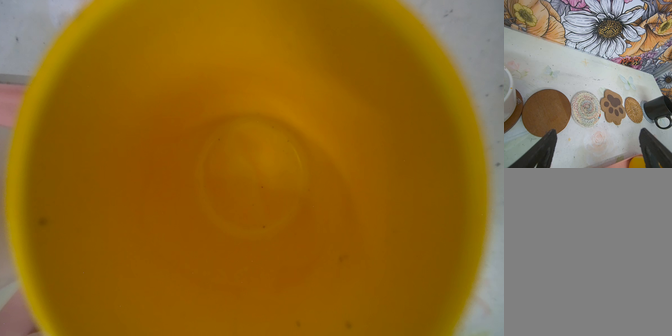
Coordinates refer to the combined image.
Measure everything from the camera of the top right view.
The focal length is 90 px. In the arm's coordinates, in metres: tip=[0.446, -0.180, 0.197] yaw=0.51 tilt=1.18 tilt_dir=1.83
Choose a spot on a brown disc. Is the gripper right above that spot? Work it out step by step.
Brown disc: pixel (511, 122)
Spot straight below the gripper: (557, 148)
Offset right in the picture ≈ -0.100 m
Offset up in the picture ≈ 0.038 m
Picture right, in the arm's axes = (cos(yaw), sin(yaw)) = (cos(0.51), sin(0.51)) = (0.873, 0.488)
Picture up, in the arm's axes = (-sin(yaw), cos(yaw)) = (-0.488, 0.873)
Move = offset right × picture right + offset up × picture up = -0.100 × (0.873, 0.488) + 0.038 × (-0.488, 0.873) = (-0.106, -0.016) m
Target = tip + move = (0.446, -0.180) + (-0.106, -0.016) = (0.340, -0.196) m
Length of the move = √((-0.106)² + (-0.016)²) = 0.107 m
Lined up (within 0.02 m)? 0.107 ≥ 0.02, so no
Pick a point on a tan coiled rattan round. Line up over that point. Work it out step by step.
Tan coiled rattan round: pixel (633, 109)
Spot straight below the gripper: (557, 148)
Offset right in the picture ≈ 0.288 m
Offset up in the picture ≈ 0.139 m
Picture right, in the arm's axes = (cos(yaw), sin(yaw)) = (cos(0.51), sin(0.51)) = (0.873, 0.488)
Picture up, in the arm's axes = (-sin(yaw), cos(yaw)) = (-0.488, 0.873)
Move = offset right × picture right + offset up × picture up = 0.288 × (0.873, 0.488) + 0.139 × (-0.488, 0.873) = (0.184, 0.262) m
Target = tip + move = (0.446, -0.180) + (0.184, 0.262) = (0.630, 0.082) m
Length of the move = √(0.184² + 0.262²) = 0.320 m
Already lined up (within 0.02 m)? 0.320 ≥ 0.02, so no
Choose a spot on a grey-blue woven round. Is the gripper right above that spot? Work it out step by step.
Grey-blue woven round: pixel (648, 119)
Spot straight below the gripper: (557, 148)
Offset right in the picture ≈ 0.379 m
Offset up in the picture ≈ 0.114 m
Picture right, in the arm's axes = (cos(yaw), sin(yaw)) = (cos(0.51), sin(0.51)) = (0.873, 0.488)
Picture up, in the arm's axes = (-sin(yaw), cos(yaw)) = (-0.488, 0.873)
Move = offset right × picture right + offset up × picture up = 0.379 × (0.873, 0.488) + 0.114 × (-0.488, 0.873) = (0.275, 0.284) m
Target = tip + move = (0.446, -0.180) + (0.275, 0.284) = (0.721, 0.104) m
Length of the move = √(0.275² + 0.284²) = 0.395 m
Lined up (within 0.02 m)? 0.395 ≥ 0.02, so no
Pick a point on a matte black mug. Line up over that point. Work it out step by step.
Matte black mug: pixel (658, 107)
Spot straight below the gripper: (557, 148)
Offset right in the picture ≈ 0.366 m
Offset up in the picture ≈ 0.139 m
Picture right, in the arm's axes = (cos(yaw), sin(yaw)) = (cos(0.51), sin(0.51)) = (0.873, 0.488)
Picture up, in the arm's axes = (-sin(yaw), cos(yaw)) = (-0.488, 0.873)
Move = offset right × picture right + offset up × picture up = 0.366 × (0.873, 0.488) + 0.139 × (-0.488, 0.873) = (0.252, 0.300) m
Target = tip + move = (0.446, -0.180) + (0.252, 0.300) = (0.698, 0.120) m
Length of the move = √(0.252² + 0.300²) = 0.392 m
Already lined up (within 0.02 m)? 0.392 ≥ 0.02, so no
